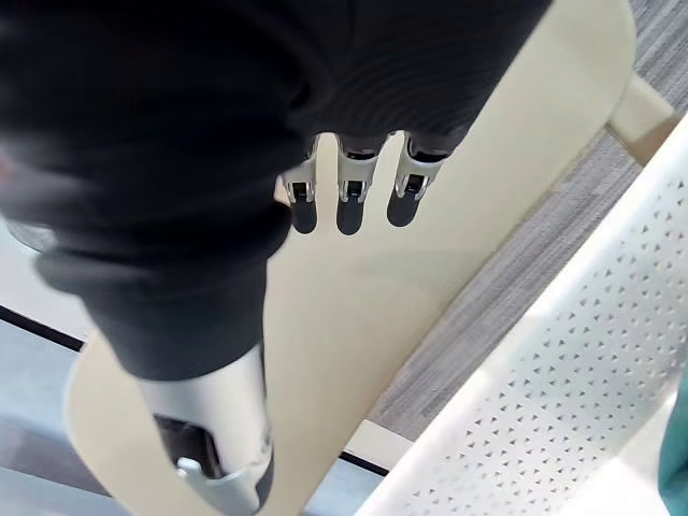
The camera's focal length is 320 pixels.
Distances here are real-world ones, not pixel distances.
The spot at pixel (511, 73) and the spot at pixel (100, 300) are 23.4 centimetres apart.
Measured from the camera, the spot at pixel (584, 49) sits behind the spot at pixel (100, 300) by 13.3 centimetres.
Out of the spot at pixel (420, 83) and the spot at pixel (606, 94), closest to the camera is the spot at pixel (420, 83).
In camera coordinates, the spot at pixel (244, 326) has a depth of 6.7 centimetres.
The distance from the camera to the spot at pixel (149, 73) is 4.0 centimetres.
The spot at pixel (511, 73) has a depth from the camera of 19.2 centimetres.
The real-world distance between the spot at pixel (584, 49) and the spot at pixel (149, 73) is approximately 24.9 centimetres.
